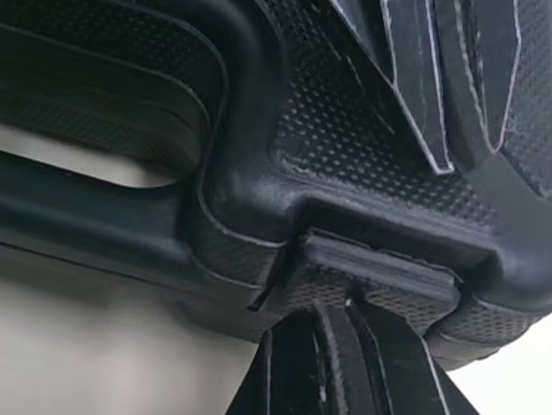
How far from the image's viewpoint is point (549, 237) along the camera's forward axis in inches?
3.69

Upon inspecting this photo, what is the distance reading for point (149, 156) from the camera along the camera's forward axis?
0.446ft

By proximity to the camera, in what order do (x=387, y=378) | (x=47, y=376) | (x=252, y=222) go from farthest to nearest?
(x=47, y=376), (x=252, y=222), (x=387, y=378)

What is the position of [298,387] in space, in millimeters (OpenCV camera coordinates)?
(2, 21, 65)

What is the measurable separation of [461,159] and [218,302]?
4.7 centimetres

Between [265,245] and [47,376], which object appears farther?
[47,376]

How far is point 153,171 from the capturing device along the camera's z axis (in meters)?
0.138

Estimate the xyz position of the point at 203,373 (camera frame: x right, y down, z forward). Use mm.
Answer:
(-15, 35, 121)

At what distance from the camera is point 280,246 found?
3.49 inches

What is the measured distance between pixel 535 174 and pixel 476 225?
0.68 inches

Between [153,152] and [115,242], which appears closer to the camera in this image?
[115,242]

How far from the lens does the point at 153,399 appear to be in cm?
11.6

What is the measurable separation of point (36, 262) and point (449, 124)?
0.073 meters

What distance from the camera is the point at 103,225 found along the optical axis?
94mm

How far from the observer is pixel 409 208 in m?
0.088

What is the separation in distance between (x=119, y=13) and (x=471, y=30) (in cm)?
5.6

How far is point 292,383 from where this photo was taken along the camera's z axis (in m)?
0.065

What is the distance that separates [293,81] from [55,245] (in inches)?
1.84

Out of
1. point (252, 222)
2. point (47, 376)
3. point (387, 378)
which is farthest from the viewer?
point (47, 376)

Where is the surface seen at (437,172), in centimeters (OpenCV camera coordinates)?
(2.5, -0.5, 8.7)

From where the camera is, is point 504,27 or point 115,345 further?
point 115,345

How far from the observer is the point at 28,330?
0.383ft

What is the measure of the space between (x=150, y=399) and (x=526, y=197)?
82mm
